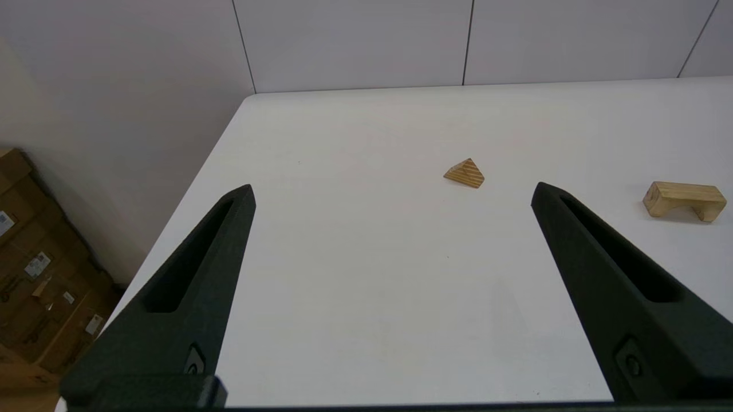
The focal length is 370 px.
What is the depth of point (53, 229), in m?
0.993
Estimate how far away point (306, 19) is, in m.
0.632
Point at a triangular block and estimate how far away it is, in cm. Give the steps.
Pixel: (464, 172)
Endpoints: (453, 166), (483, 176)
Size in pixels = √((483 - 453)² + (176 - 166)²) = 32 px
Actual size ≈ 4.1 cm
Depth = focal length × actual size / size in pixels = 370 × 4.1 / 32 = 47.4 cm
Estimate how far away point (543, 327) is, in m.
0.317
